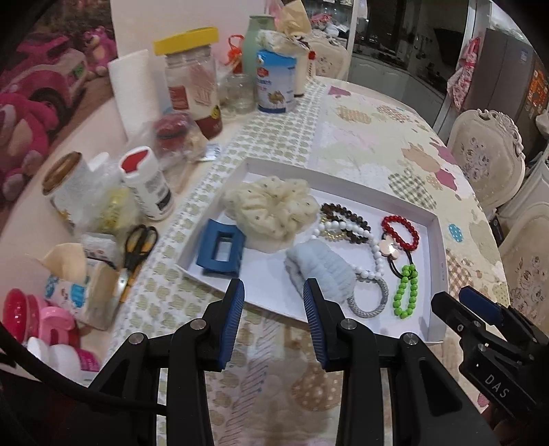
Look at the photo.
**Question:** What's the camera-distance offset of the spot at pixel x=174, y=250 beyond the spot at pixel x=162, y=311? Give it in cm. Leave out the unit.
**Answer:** 4.7

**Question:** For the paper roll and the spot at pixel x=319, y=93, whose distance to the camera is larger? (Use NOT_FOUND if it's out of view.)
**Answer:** spot at pixel x=319, y=93

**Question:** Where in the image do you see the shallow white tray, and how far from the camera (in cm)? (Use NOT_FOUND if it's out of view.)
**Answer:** x=436, y=261, 24.6 cm

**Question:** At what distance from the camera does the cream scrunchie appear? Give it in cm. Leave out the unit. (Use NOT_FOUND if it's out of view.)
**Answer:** 26.7

